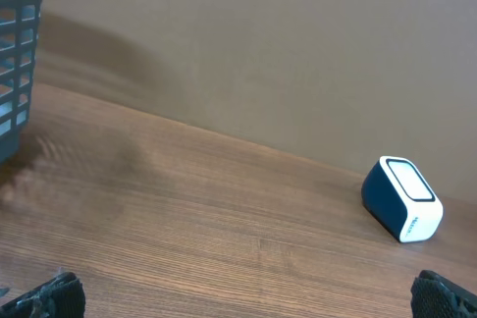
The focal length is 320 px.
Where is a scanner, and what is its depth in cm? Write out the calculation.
Location: (403, 198)
Opposite edges: (372, 168), (434, 232)
Size in the image = √((434 - 372)² + (232 - 168)²) = 89 px
Actual size ≈ 13.8 cm
Depth = focal length · actual size / size in the image = 320 · 13.8 / 89 = 49.6 cm
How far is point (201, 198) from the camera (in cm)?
42.9
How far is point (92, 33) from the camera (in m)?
0.539
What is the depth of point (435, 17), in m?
0.524
